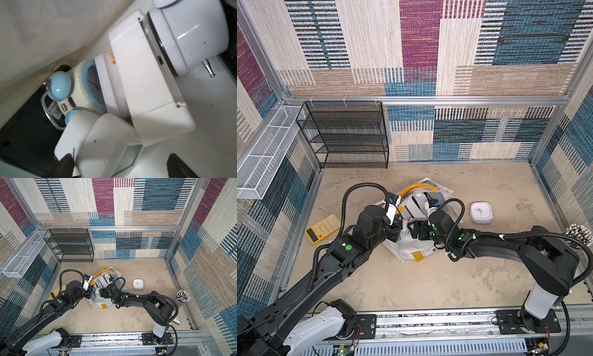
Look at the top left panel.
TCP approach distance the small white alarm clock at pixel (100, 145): 0.5 cm
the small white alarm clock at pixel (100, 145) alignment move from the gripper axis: left by 1.7 cm; up by 1.1 cm
